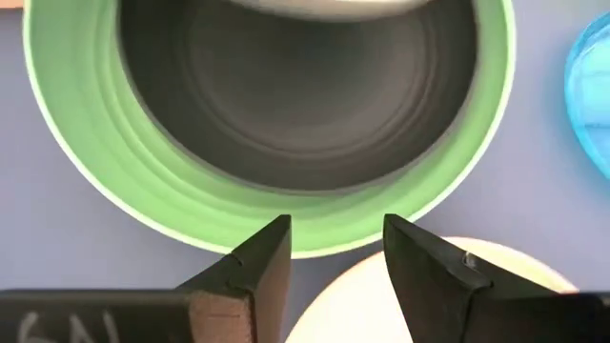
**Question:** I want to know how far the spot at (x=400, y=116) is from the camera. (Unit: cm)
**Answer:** 17.7

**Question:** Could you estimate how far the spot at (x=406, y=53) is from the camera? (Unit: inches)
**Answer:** 7.4

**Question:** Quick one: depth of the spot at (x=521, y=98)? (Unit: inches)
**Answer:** 8.2

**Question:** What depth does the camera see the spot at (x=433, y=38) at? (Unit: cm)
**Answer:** 18.6

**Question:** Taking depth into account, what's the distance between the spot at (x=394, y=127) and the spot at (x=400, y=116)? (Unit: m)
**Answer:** 0.008

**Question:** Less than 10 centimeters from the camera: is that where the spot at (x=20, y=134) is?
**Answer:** No

